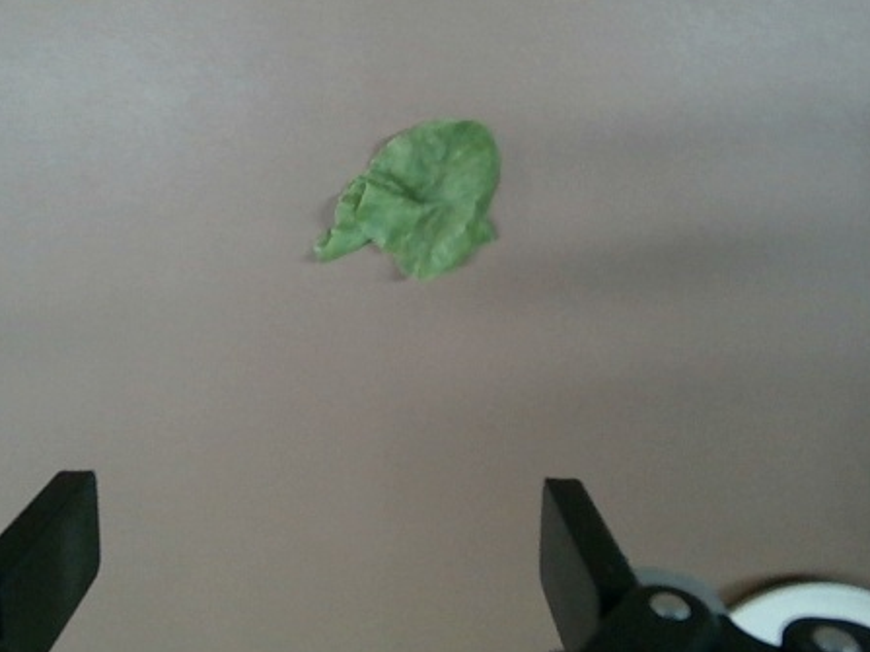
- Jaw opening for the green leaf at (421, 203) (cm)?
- It's about 10.1 cm across.
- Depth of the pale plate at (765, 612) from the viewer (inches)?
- It's about 22.1 in away.
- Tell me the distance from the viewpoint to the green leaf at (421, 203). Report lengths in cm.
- Roughly 51.4 cm from the viewpoint.
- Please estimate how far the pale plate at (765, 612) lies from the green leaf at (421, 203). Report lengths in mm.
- They're about 406 mm apart.
